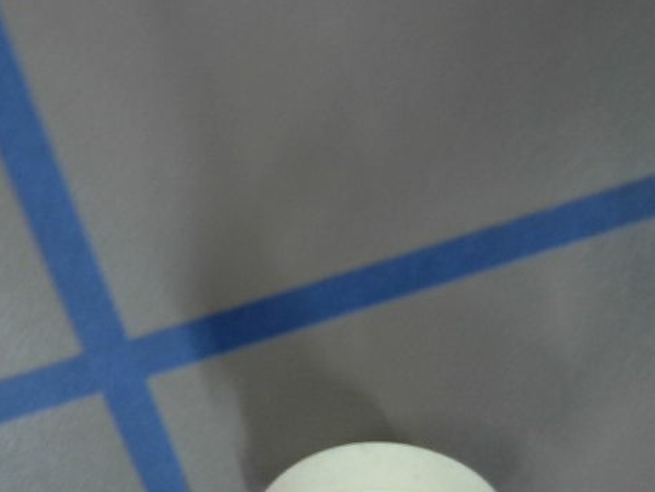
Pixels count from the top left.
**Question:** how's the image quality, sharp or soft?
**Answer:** soft, a bit blurry and dim

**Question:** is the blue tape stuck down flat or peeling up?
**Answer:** looks flat

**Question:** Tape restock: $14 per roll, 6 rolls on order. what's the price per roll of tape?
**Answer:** $14

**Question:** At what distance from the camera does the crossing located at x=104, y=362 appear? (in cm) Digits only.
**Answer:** 16.2

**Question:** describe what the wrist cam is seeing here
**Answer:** A plain grey surface with two strips of blue tape that cross on the left side. A smooth, off-white object with a rounded edge pokes in at the bottom, partly cut off by the frame. Soft shadows fall on the surface around it.

